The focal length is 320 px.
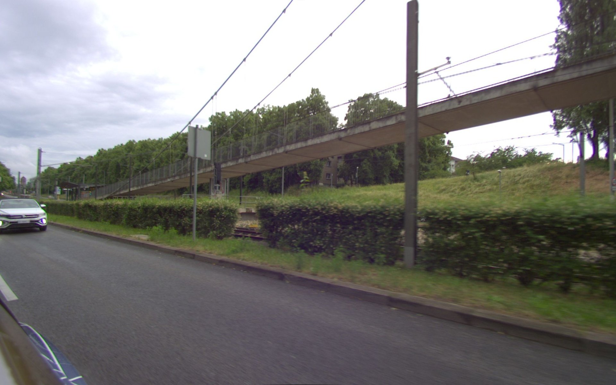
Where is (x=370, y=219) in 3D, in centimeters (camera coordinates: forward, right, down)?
(686, 144, 60)

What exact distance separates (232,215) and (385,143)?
9.39 m

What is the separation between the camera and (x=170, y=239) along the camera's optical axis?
31.0 feet

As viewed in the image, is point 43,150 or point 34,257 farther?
point 43,150

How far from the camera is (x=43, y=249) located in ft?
29.1

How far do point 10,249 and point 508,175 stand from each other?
4584 cm

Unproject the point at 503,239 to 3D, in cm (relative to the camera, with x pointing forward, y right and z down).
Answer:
(545, 342, 80)

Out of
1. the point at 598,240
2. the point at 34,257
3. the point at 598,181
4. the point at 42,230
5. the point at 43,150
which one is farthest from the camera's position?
the point at 598,181

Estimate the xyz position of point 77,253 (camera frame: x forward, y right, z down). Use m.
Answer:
(8.20, -5.78, 1.55)

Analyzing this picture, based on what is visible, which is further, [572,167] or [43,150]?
[572,167]

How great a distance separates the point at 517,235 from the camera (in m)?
5.30

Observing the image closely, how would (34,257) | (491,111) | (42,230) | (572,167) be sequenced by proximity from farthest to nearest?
(572,167)
(42,230)
(491,111)
(34,257)

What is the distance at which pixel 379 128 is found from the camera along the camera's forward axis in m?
13.7

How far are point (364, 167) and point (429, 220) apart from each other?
49394mm

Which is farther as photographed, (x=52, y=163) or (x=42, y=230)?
(x=52, y=163)

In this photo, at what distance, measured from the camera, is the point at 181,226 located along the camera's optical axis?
485 inches

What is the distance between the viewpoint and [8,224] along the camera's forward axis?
14535 millimetres

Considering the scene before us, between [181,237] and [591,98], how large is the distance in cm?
1431

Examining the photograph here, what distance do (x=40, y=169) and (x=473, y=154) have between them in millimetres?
46721

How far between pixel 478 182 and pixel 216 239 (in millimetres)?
39398

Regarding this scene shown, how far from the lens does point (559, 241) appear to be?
17.1ft

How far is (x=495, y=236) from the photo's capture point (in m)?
5.54

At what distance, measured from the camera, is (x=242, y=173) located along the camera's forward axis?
25357 mm
